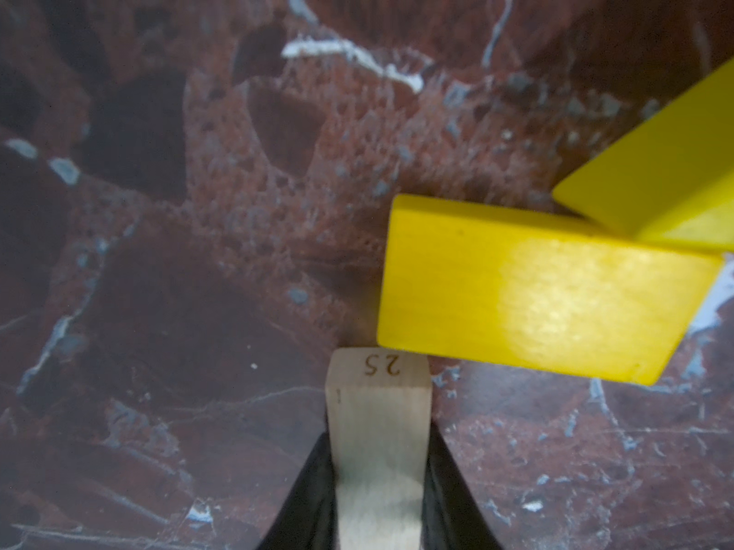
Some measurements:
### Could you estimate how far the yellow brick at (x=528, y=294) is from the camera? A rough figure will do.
6 cm

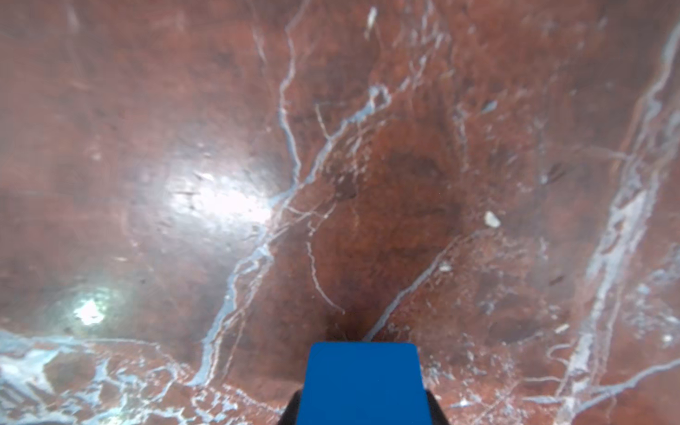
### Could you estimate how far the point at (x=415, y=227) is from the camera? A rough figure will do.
8 cm

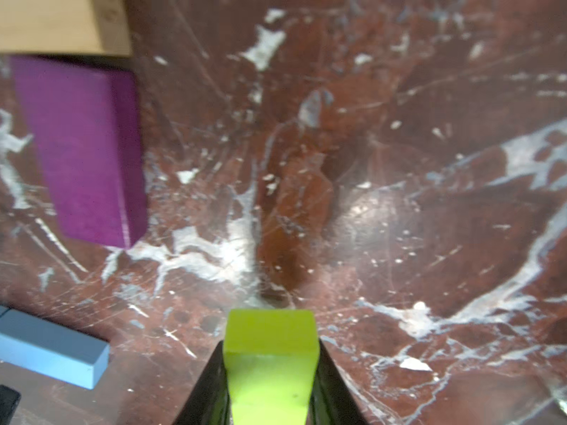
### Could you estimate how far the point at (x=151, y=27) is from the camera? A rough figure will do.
7 cm

